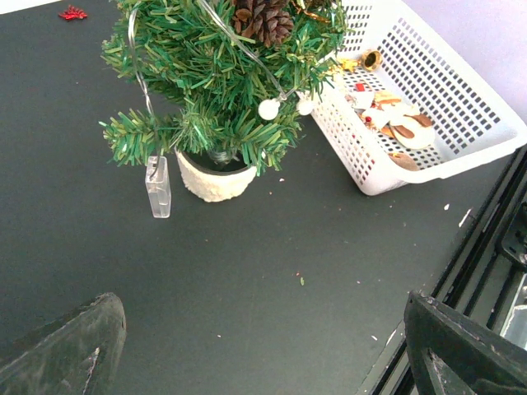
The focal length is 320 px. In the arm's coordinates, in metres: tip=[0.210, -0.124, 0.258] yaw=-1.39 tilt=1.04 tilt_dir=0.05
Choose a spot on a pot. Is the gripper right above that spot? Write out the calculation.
Pot: pixel (212, 185)
Where the gripper would land: (210, 378)
Offset right in the picture ~ -0.020 m
Offset up in the picture ~ 0.182 m
Picture right, in the arm's axes = (cos(yaw), sin(yaw)) = (cos(-1.39), sin(-1.39)) = (0.180, -0.984)
Picture up, in the arm's axes = (-sin(yaw), cos(yaw)) = (0.984, 0.180)
Move = offset right * picture right + offset up * picture up = -0.020 * (0.180, -0.984) + 0.182 * (0.984, 0.180) = (0.175, 0.052) m
New position = tip + move = (0.210, -0.124) + (0.175, 0.052) = (0.385, -0.072) m
Distance to move = sqrt(0.175**2 + 0.052**2) = 0.183 m
Lined up (within 0.02 m)? 0.183 >= 0.02, so no
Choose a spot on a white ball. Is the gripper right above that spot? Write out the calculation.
White ball: pixel (268, 109)
Where the gripper would land: (210, 378)
Offset right in the picture ~ 0.013 m
Offset up in the picture ~ 0.166 m
Picture right, in the arm's axes = (cos(yaw), sin(yaw)) = (cos(-1.39), sin(-1.39)) = (0.180, -0.984)
Picture up, in the arm's axes = (-sin(yaw), cos(yaw)) = (0.984, 0.180)
Move = offset right * picture right + offset up * picture up = 0.013 * (0.180, -0.984) + 0.166 * (0.984, 0.180) = (0.166, 0.017) m
New position = tip + move = (0.210, -0.124) + (0.166, 0.017) = (0.376, -0.107) m
Distance to move = sqrt(0.166**2 + 0.017**2) = 0.167 m
Lined up (within 0.02 m)? 0.167 >= 0.02, so no
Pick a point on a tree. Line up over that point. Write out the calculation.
Tree: pixel (191, 63)
Where the gripper would land: (210, 378)
Offset right in the picture ~ -0.045 m
Offset up in the picture ~ 0.172 m
Picture right, in the arm's axes = (cos(yaw), sin(yaw)) = (cos(-1.39), sin(-1.39)) = (0.180, -0.984)
Picture up, in the arm's axes = (-sin(yaw), cos(yaw)) = (0.984, 0.180)
Move = offset right * picture right + offset up * picture up = -0.045 * (0.180, -0.984) + 0.172 * (0.984, 0.180) = (0.161, 0.075) m
New position = tip + move = (0.210, -0.124) + (0.161, 0.075) = (0.371, -0.049) m
Distance to move = sqrt(0.161**2 + 0.075**2) = 0.178 m
Lined up before the move (within 0.02 m)? 0.178 >= 0.02, so no
